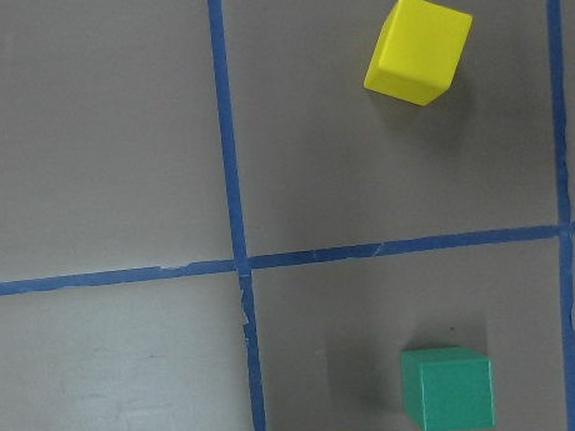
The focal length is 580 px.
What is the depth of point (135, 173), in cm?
44.5
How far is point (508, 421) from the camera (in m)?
0.45
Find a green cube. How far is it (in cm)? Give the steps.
Position in the image: (449, 396)
Edges: (404, 392), (491, 386)
Size in the image = √((491 - 404)² + (392 - 386)²) = 87 px
Actual size ≈ 6.0 cm
Depth = focal length · actual size / size in the image = 580 · 6.0 / 87 = 40.0 cm
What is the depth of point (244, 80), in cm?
43.5
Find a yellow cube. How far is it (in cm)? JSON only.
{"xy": [424, 34], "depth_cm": 37.8}
